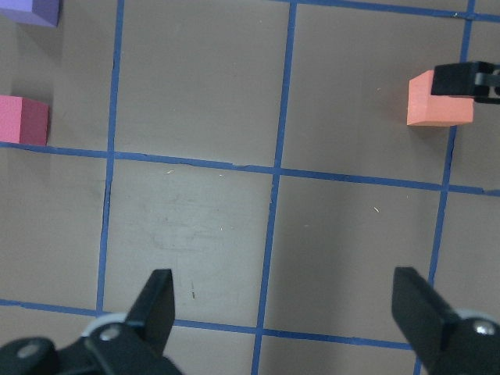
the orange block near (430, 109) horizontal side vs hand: Right.
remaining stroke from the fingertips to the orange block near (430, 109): 317 millimetres.
